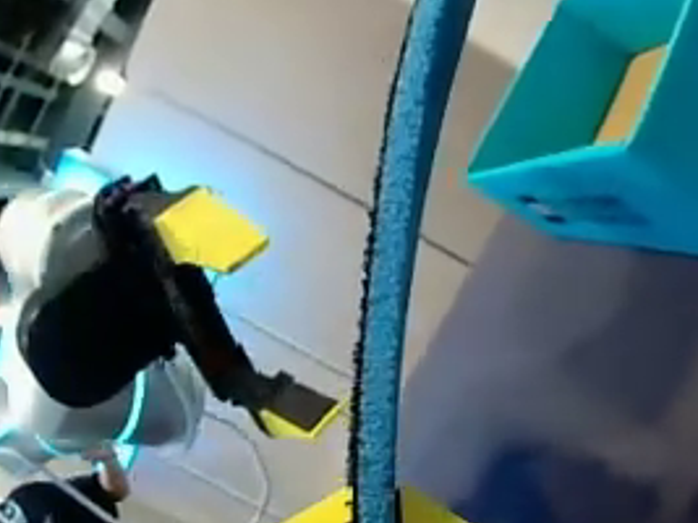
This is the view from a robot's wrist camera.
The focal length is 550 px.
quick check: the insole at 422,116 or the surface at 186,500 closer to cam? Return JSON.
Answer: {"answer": "insole at 422,116"}
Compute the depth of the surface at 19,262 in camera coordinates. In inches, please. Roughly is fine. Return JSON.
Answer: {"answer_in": 14}
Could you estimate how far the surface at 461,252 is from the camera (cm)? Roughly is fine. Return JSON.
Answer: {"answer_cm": 199}
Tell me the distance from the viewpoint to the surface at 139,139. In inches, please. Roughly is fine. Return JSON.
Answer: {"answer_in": 75}
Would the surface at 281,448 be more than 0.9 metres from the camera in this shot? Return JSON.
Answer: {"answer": true}
